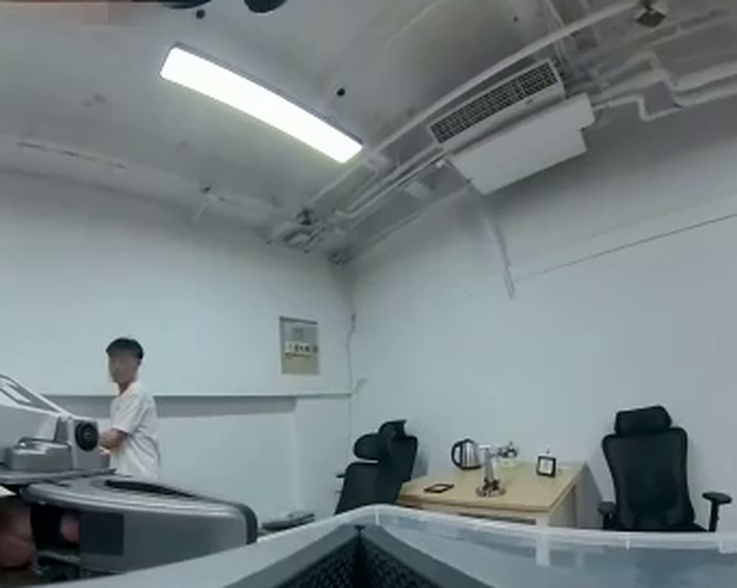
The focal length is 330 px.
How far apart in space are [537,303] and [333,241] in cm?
215.2

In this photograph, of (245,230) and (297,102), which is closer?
(297,102)

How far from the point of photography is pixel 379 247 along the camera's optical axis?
11.769ft

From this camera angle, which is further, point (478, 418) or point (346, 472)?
point (478, 418)

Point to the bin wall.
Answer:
[716, 554]

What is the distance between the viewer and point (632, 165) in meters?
2.022

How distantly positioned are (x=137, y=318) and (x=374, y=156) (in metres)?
2.104

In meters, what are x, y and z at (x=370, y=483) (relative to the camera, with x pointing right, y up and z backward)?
(0.014, -1.061, -1.646)

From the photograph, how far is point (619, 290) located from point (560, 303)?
16.39 inches

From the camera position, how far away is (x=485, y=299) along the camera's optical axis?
2617 millimetres

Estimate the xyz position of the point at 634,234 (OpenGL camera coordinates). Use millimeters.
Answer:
(1819, 481, -1939)

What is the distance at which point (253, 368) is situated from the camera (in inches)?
101.50

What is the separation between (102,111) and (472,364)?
3.286 meters

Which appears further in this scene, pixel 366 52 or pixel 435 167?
pixel 435 167

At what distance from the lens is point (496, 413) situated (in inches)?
91.01

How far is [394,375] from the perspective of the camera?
3.059 m

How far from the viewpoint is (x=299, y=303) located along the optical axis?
3159 millimetres

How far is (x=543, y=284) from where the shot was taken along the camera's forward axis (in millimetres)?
2320
